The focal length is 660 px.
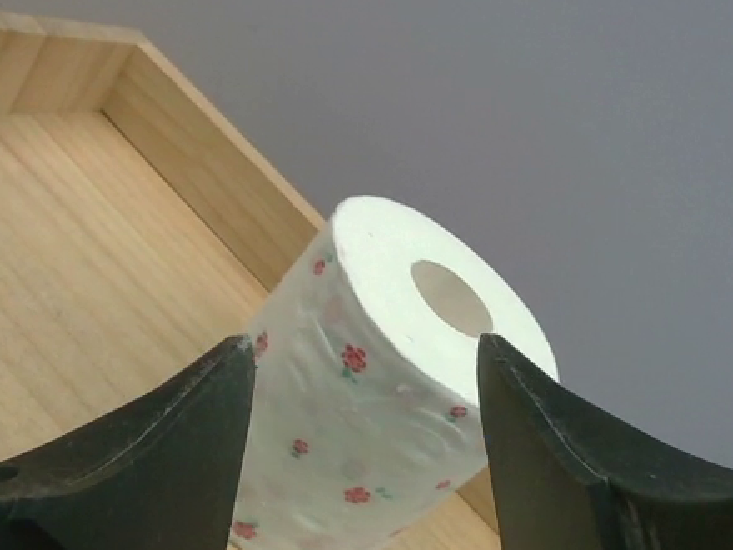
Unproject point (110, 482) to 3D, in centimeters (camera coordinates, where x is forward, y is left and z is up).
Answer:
(7.6, 2.9, -2.4)

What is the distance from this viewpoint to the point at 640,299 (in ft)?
1.482

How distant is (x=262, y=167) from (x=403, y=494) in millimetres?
209

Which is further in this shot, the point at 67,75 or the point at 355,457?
the point at 67,75

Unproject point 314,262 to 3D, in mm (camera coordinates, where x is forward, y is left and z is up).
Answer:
(220, 17, 4)

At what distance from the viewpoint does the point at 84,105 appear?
38.2 cm

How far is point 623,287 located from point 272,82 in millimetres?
287

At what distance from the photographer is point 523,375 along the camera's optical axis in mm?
114

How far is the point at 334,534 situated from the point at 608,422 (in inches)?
6.82

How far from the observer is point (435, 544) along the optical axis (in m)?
0.319

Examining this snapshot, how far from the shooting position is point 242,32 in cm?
45.6

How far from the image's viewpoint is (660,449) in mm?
82

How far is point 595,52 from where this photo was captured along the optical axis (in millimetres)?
398

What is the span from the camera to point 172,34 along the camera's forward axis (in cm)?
47.1

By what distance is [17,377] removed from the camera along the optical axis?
0.810 feet

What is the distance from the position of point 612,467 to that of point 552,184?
0.384 metres

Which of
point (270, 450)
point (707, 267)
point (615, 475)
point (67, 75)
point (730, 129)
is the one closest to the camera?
point (615, 475)

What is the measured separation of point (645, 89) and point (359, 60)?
186 millimetres

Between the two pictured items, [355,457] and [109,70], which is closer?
[355,457]

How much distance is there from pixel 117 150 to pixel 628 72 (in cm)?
31.2

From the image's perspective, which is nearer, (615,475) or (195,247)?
(615,475)

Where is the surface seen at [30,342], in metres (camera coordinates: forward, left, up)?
(0.260, 0.132, -0.026)

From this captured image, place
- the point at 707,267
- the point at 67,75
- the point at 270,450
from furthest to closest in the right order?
the point at 707,267
the point at 67,75
the point at 270,450
